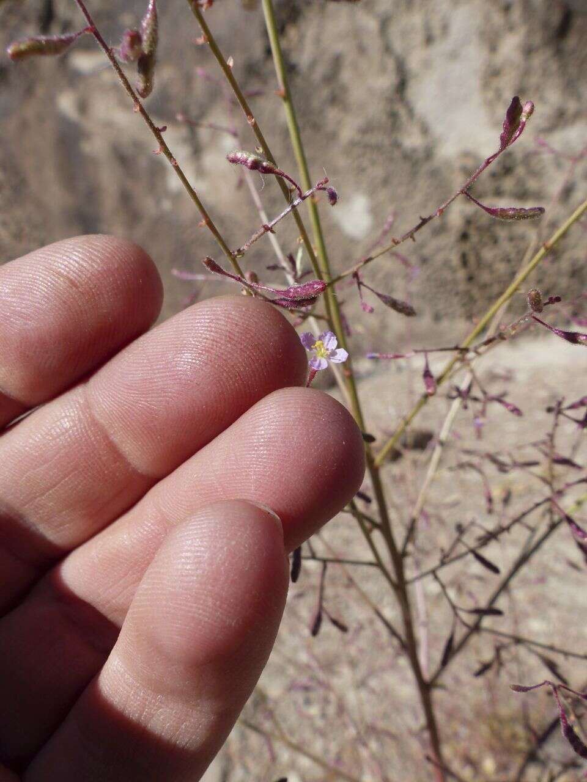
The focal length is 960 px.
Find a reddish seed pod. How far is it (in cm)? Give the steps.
Location: (42, 45)
Edges: (6, 53), (88, 31)
Span in pixels = √((88 - 6)² + (53 - 31)²) = 85 px
Real span ≈ 1.1 cm
Distance = focal length × real span / span in pixels = 960 × 1.1 / 85 = 12.4 cm
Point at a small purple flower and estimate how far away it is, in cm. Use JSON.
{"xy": [323, 349], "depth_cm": 14.9}
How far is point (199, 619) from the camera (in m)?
0.134
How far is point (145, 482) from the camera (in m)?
0.173
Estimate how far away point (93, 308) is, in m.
0.168
